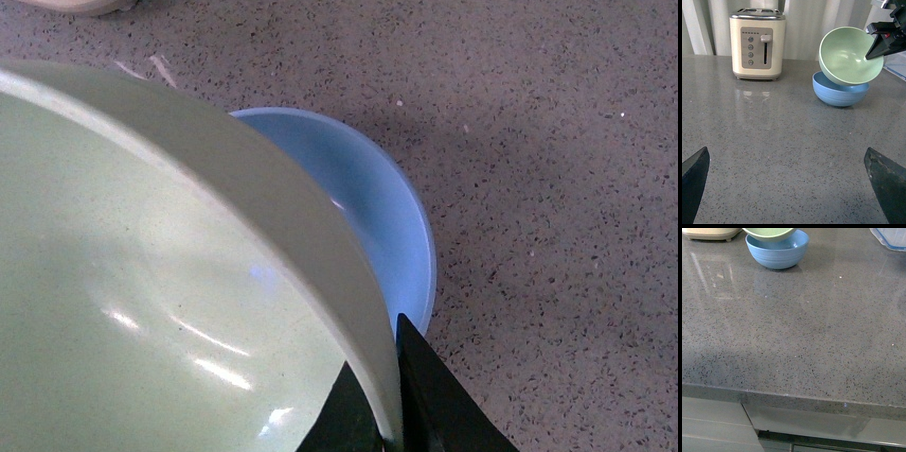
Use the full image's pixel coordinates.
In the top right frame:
Input: Is the arm lined up on the cream toaster seen at (757, 45), give or take 26 millimetres? (yes/no)
Output: No
Input: Question for the scene: gripper goes 600 millimetres ahead in its facing direction — is the green bowl seen at (849, 56) still beyond it? (yes/no)
Output: No
Input: Where does the green bowl seen at (849, 56) sit, left or right, with respect to the gripper?
Output: Right
